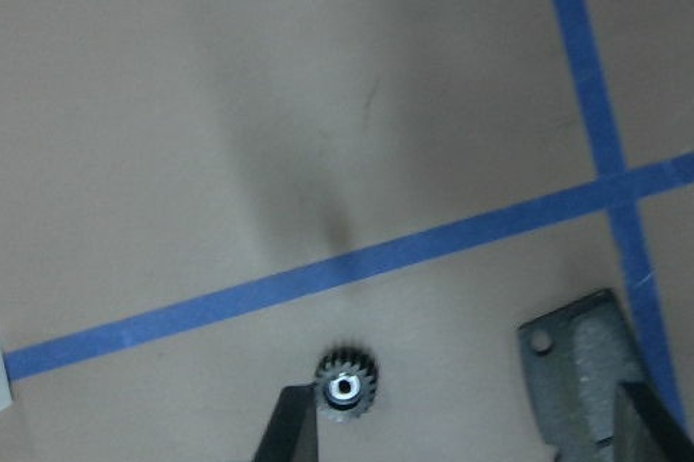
If the end effector travels 12 cm straight along where it's pointed, does it stop short of the small dark toothed bearing gear?

No.

am I lined up on the small dark toothed bearing gear to within 2 cm

No.

